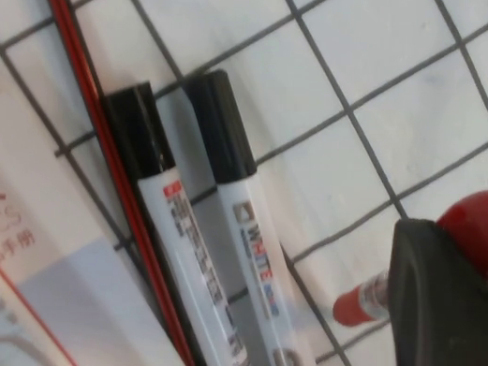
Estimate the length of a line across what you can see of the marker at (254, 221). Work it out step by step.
Actual span ≈ 1.5 cm
Endpoints: (230, 229), (270, 216)
Span in pixels = √((270 − 230)² + (229 − 216)²) = 42 px
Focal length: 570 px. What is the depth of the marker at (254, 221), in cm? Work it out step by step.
Depth = focal length × actual span ÷ span in pixels = 570 × 1.5 ÷ 42 = 20.4 cm
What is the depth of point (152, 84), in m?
0.200
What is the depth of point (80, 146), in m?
0.200
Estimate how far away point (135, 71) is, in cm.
19.9
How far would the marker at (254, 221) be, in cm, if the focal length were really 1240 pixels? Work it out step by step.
Depth = focal length × actual span ÷ span in pixels = 1240 × 1.5 ÷ 42 = 44.3 cm
